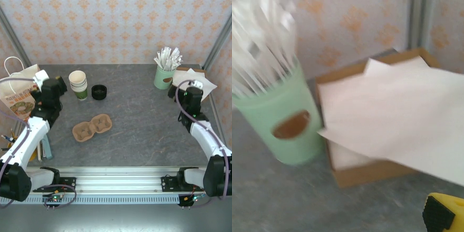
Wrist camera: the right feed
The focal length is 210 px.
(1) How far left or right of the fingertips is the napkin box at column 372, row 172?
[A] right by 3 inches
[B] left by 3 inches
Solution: A
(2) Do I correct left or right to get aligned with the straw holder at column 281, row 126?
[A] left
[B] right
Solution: A
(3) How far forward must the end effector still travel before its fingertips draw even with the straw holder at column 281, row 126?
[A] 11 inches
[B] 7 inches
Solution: B
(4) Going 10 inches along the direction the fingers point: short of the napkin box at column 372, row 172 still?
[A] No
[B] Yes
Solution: A
